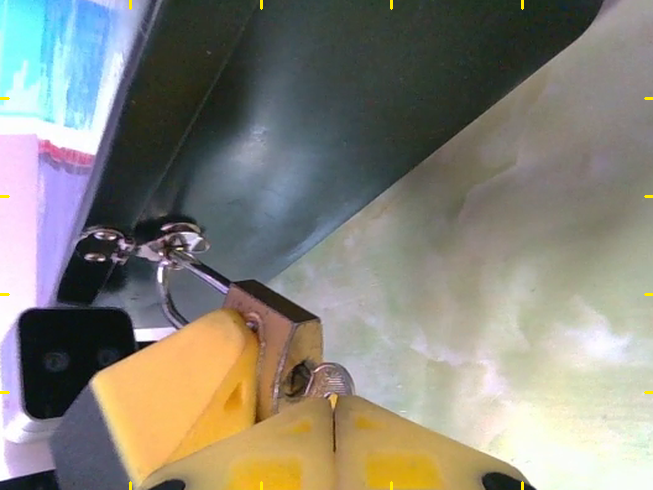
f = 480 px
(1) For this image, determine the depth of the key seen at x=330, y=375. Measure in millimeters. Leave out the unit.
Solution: 108
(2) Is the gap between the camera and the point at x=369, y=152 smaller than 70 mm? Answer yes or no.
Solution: No.
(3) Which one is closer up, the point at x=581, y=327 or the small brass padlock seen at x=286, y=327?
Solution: small brass padlock seen at x=286, y=327
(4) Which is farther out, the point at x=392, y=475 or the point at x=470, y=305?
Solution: point at x=470, y=305
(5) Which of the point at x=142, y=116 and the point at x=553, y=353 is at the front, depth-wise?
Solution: point at x=142, y=116
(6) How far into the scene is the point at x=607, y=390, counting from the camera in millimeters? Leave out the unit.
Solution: 121
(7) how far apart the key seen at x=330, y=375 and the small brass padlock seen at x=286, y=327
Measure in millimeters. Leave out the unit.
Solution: 17
